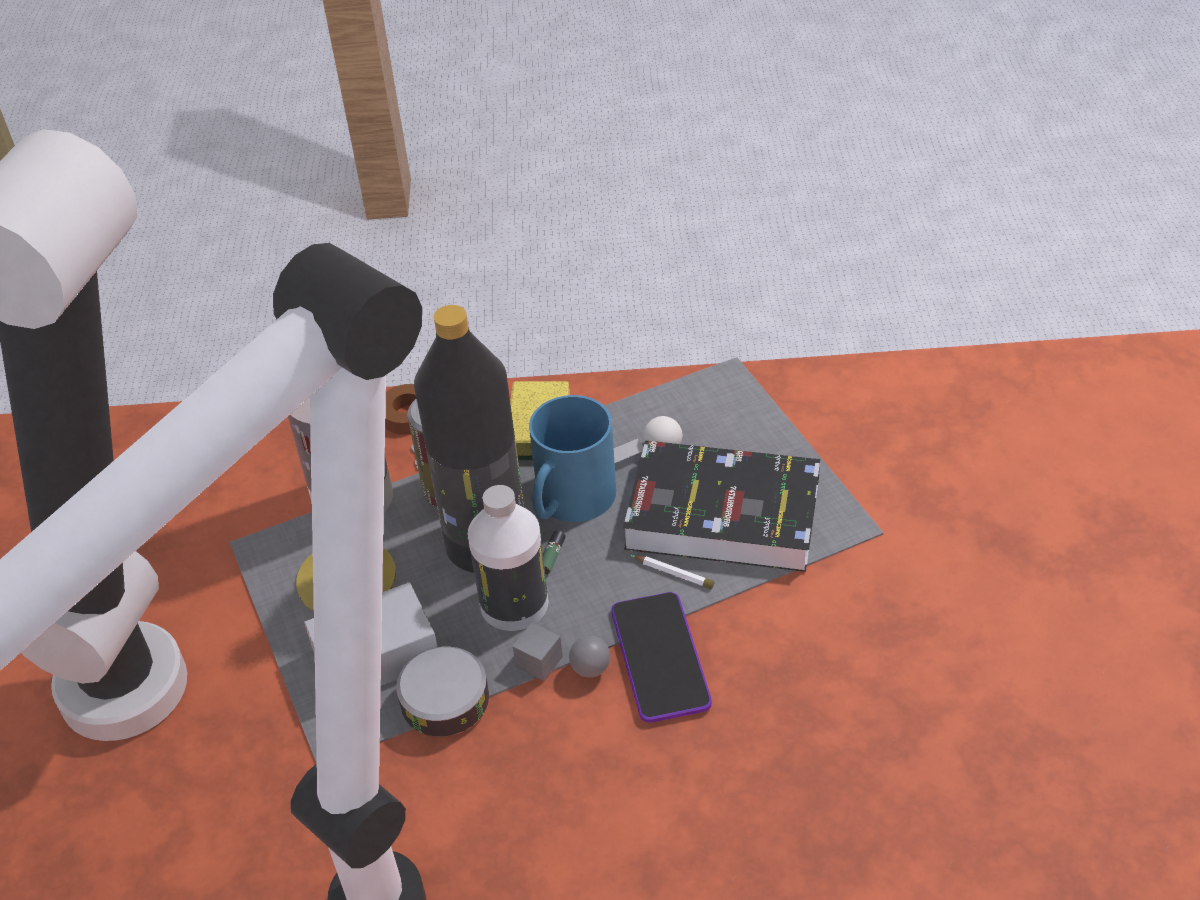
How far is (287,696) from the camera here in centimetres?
142.6

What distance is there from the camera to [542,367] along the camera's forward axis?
2.94m

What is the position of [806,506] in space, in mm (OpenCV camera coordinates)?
(213, 58, 1515)

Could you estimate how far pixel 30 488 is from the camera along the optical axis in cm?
117.6

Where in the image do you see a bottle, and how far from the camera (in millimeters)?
(464, 427), 1369 millimeters

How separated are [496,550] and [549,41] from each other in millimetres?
2715

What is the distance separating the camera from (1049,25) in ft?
12.35

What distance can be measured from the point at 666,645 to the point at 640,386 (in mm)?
385

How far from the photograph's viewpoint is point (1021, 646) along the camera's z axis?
1.42 m

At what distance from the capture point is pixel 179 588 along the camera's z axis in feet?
5.02

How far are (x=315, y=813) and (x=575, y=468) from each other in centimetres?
49.8

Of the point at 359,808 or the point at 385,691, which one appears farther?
the point at 385,691

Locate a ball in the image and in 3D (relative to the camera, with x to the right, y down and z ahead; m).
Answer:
(663, 430), at (0.069, -0.021, 1.597)

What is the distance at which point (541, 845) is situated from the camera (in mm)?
1298

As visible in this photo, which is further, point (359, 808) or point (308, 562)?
point (308, 562)

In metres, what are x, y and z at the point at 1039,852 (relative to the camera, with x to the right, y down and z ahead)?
(0.380, 0.348, 1.269)

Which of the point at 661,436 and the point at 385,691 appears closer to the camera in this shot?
the point at 385,691

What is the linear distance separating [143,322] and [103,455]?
6.703ft

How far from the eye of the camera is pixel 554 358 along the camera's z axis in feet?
9.71
